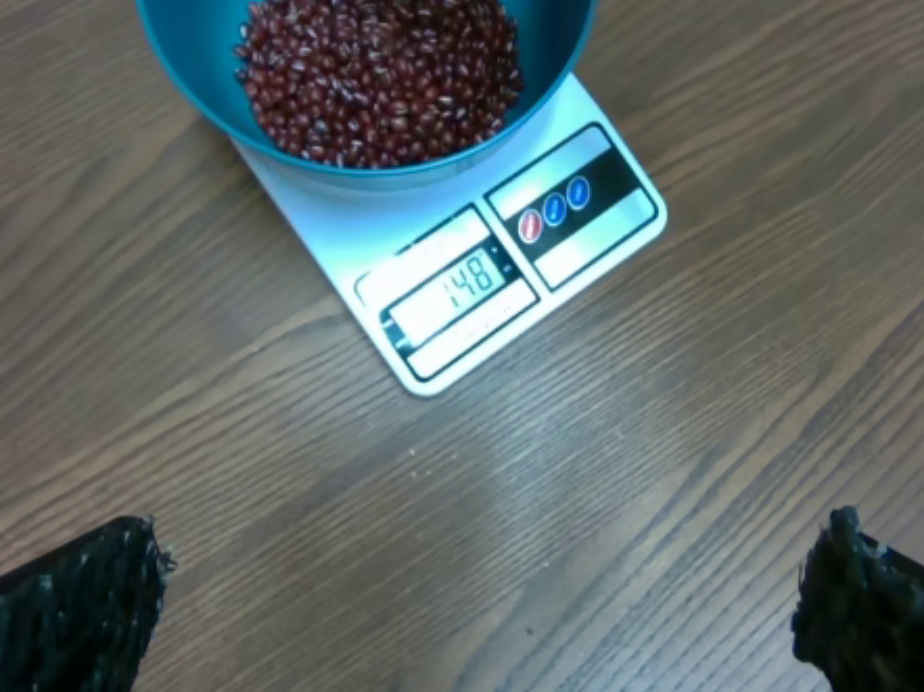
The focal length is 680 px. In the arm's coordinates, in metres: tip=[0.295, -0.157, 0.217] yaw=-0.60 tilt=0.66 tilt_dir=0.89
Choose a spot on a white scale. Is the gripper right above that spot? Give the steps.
White scale: at (456, 256)
Spot straight below the gripper: (456, 485)
Offset right in the image ≈ -0.003 m
Offset up in the image ≈ 0.103 m
Image right, in the arm's axes = (cos(yaw), sin(yaw)) = (cos(-0.60), sin(-0.60)) = (0.825, -0.565)
Image up, in the arm's axes = (-sin(yaw), cos(yaw)) = (0.565, 0.825)
Move = offset right × image right + offset up × image up = -0.003 × (0.825, -0.565) + 0.103 × (0.565, 0.825) = (0.056, 0.087) m
Goal = tip + move = (0.295, -0.157) + (0.056, 0.087) = (0.351, -0.070) m
Length of the move = √(0.056² + 0.087²) = 0.103 m
Lined up (within 0.02 m)? 0.103 ≥ 0.02, so no
